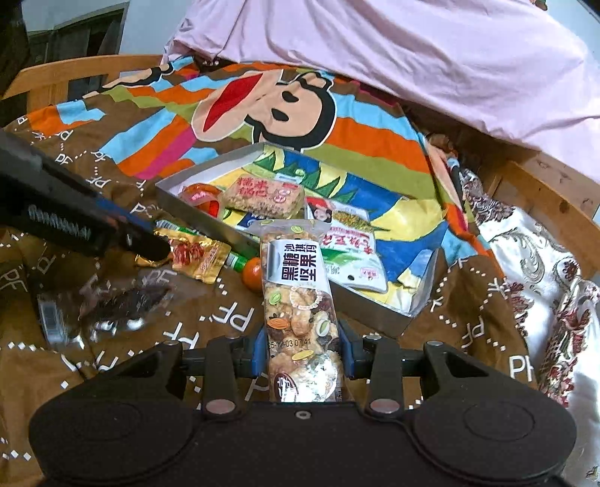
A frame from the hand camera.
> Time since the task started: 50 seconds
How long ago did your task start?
Your task started 50 seconds ago.
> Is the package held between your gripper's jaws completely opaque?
No, it has a clear section that shows the nutty snack inside.
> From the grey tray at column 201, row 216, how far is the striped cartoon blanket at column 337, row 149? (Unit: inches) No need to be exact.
roughly 14 in
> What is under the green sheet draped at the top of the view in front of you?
The sheet draped at the top is pale pink, not green, and a wooden bed frame can be seen beneath it.
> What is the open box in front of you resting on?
The open box is resting on the patterned blanket on the bed.
